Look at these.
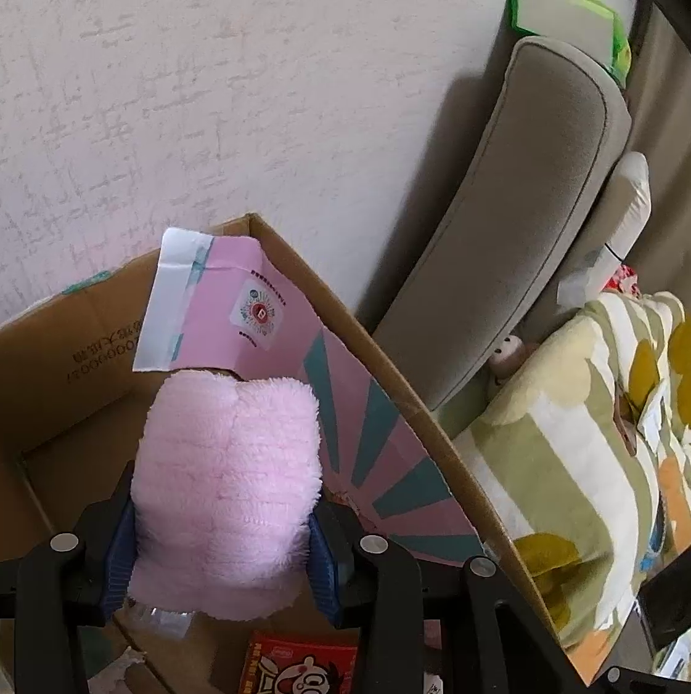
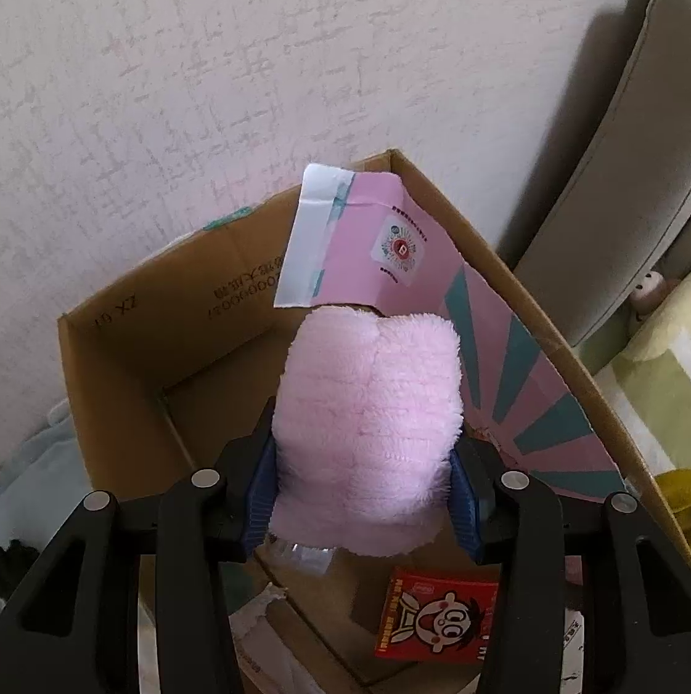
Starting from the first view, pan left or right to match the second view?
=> left
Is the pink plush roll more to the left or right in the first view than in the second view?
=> left
